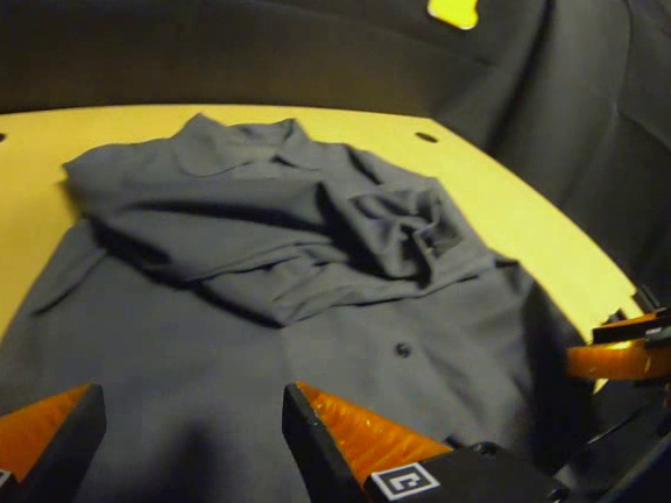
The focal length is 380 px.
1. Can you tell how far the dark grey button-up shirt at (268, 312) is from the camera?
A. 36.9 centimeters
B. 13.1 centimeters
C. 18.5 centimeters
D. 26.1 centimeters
D
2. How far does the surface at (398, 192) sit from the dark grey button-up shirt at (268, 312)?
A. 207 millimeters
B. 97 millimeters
A
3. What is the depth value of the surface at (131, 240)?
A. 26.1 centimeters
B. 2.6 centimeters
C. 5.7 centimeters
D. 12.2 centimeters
A
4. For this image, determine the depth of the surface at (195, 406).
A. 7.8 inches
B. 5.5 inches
A
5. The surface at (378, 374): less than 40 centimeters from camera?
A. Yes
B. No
A
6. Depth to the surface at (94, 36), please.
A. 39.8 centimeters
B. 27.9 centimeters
A
